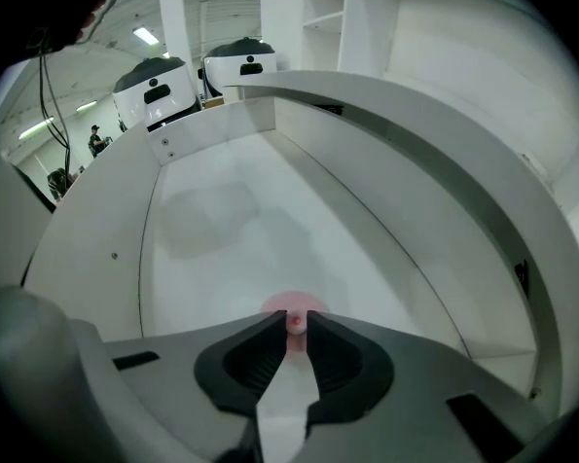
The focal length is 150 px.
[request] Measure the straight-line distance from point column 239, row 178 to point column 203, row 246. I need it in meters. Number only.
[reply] 0.117
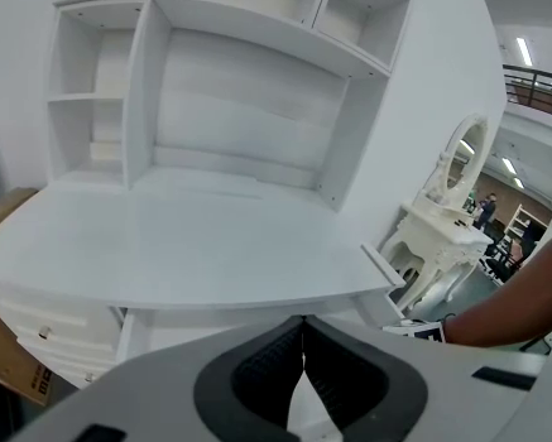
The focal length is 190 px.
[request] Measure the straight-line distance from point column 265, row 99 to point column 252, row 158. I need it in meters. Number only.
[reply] 0.236
